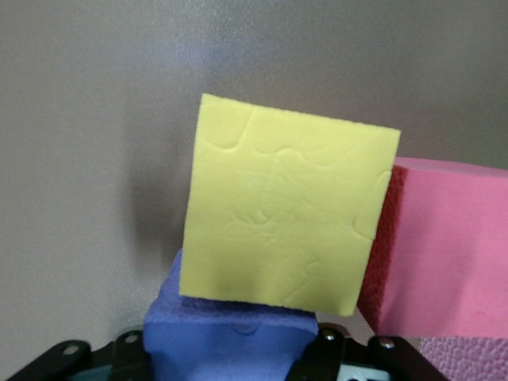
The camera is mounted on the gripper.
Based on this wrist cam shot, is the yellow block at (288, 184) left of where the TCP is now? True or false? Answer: false
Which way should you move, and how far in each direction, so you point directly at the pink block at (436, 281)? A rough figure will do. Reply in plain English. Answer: 7 centimeters right and 4 centimeters up, then it's aligned.
